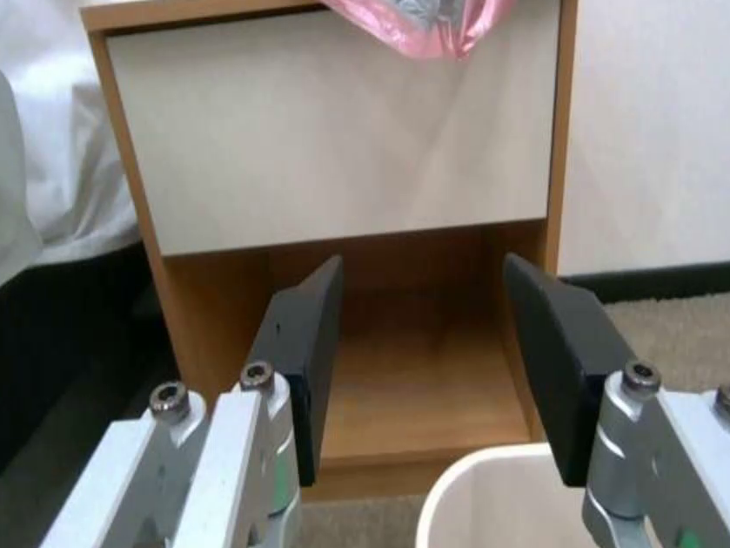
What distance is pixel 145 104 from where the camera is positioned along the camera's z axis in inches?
14.89

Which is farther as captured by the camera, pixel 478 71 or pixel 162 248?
pixel 162 248

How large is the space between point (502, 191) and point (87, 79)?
463mm

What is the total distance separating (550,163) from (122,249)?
472 mm

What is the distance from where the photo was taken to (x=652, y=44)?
60.2 centimetres

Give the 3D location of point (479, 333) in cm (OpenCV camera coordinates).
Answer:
(17.3, 6.7, 63.5)

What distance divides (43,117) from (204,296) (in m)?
0.206

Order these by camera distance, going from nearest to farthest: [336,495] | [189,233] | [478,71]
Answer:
[478,71] → [189,233] → [336,495]

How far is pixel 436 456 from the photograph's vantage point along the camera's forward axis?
506mm

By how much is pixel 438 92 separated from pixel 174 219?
0.855 feet

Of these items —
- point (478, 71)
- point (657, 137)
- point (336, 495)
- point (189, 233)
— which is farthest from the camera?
point (657, 137)

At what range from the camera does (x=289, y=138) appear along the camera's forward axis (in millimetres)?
371

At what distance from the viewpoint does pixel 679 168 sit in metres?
0.655

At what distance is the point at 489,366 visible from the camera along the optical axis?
1.918 ft

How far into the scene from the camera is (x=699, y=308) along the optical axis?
704 mm

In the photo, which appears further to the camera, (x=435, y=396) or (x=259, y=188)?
(x=435, y=396)

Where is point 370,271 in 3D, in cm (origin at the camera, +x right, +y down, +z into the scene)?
(1.0, -0.3, 76.0)

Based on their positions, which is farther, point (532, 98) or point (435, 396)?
point (435, 396)

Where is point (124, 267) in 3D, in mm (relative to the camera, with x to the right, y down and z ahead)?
(-288, -6, 522)

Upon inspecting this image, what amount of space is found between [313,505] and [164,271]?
0.895 ft

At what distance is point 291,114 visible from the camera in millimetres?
363

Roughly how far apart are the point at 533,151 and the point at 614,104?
0.399 m

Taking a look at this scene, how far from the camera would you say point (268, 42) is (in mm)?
344
